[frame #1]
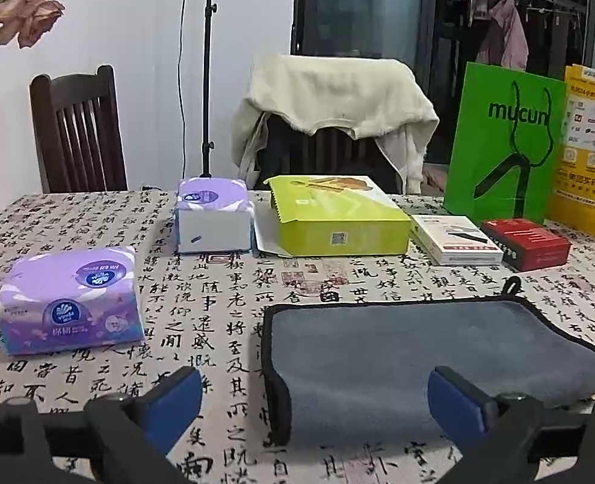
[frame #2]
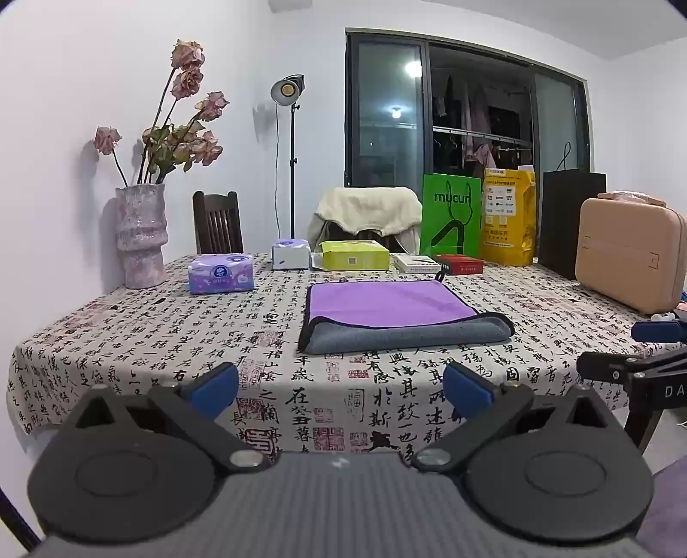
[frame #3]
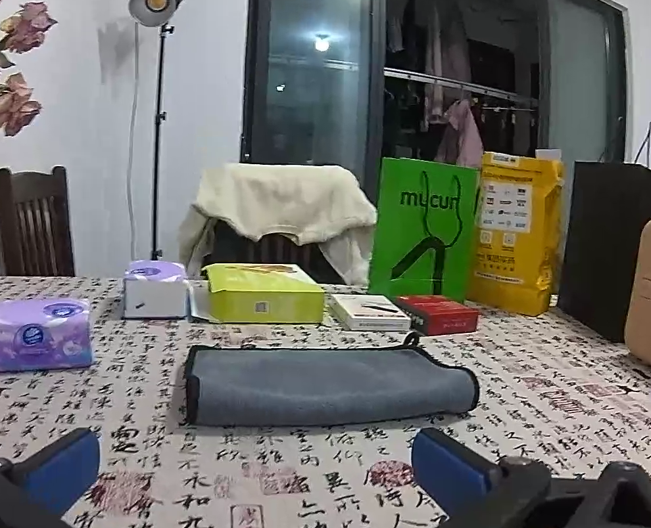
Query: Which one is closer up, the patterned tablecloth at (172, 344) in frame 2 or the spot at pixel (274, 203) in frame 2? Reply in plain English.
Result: Of the patterned tablecloth at (172, 344) in frame 2 and the spot at pixel (274, 203) in frame 2, nearest the camera position is the patterned tablecloth at (172, 344) in frame 2.
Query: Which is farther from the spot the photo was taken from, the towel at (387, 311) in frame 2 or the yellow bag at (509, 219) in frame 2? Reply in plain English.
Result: In terms of distance to the camera, between the towel at (387, 311) in frame 2 and the yellow bag at (509, 219) in frame 2 the larger belongs to the yellow bag.
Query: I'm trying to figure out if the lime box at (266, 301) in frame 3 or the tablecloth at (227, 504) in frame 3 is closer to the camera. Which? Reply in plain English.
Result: Of the lime box at (266, 301) in frame 3 and the tablecloth at (227, 504) in frame 3, the camera is closer to the tablecloth.
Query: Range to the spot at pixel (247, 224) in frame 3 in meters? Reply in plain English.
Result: Looking through the camera, the spot at pixel (247, 224) in frame 3 is about 1.64 metres away.
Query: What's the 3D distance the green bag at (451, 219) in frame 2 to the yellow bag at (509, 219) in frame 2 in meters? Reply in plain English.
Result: The green bag at (451, 219) in frame 2 and the yellow bag at (509, 219) in frame 2 sit about 0.19 metres from each other.
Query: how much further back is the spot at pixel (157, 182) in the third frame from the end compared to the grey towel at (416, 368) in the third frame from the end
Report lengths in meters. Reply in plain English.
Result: Along the depth axis, the spot at pixel (157, 182) in the third frame from the end lies beyond the grey towel at (416, 368) in the third frame from the end by 1.39 metres.
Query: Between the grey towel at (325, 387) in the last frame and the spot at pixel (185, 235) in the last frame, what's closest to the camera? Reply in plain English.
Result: From the camera's viewpoint, the closer of the grey towel at (325, 387) in the last frame and the spot at pixel (185, 235) in the last frame is the grey towel at (325, 387) in the last frame.
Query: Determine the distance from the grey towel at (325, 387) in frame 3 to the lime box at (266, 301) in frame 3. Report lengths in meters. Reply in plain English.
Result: The grey towel at (325, 387) in frame 3 and the lime box at (266, 301) in frame 3 sit about 0.28 metres from each other.
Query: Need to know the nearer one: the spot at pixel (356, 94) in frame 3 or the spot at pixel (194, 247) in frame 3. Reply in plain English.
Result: The spot at pixel (356, 94) in frame 3 and the spot at pixel (194, 247) in frame 3 differ in depth, and the closer of them is the spot at pixel (194, 247) in frame 3.
